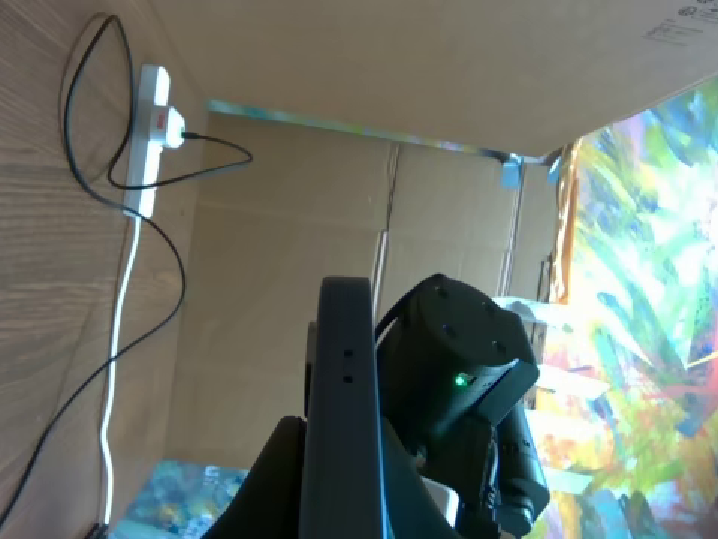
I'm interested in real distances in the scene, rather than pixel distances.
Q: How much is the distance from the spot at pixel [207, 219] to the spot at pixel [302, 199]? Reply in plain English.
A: The 3D distance between the spot at pixel [207, 219] and the spot at pixel [302, 199] comes to 226mm.
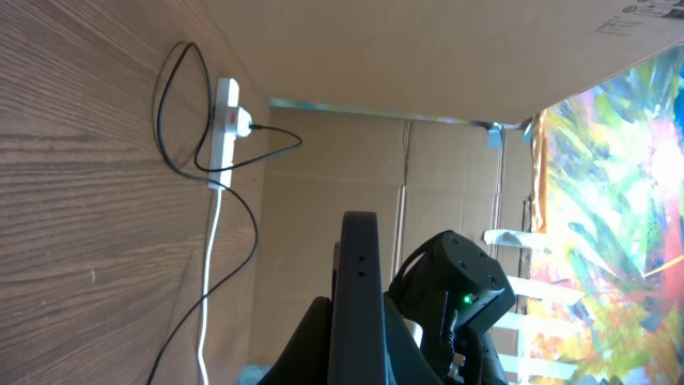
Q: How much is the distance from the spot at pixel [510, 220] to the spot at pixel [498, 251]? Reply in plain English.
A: The 3D distance between the spot at pixel [510, 220] and the spot at pixel [498, 251] comes to 107mm.
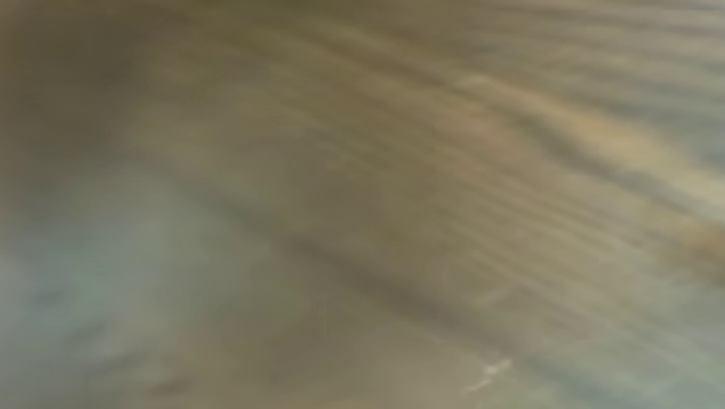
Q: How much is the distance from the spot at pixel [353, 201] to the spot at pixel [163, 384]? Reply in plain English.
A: The 3D distance between the spot at pixel [353, 201] and the spot at pixel [163, 384] comes to 145mm.
